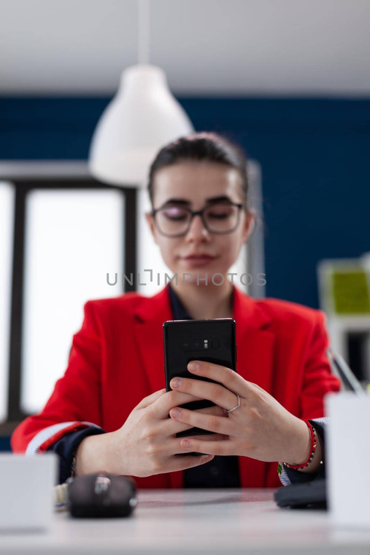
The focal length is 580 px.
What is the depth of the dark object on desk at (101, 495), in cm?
48.8
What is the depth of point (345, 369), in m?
0.757
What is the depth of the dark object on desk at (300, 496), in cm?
54.4
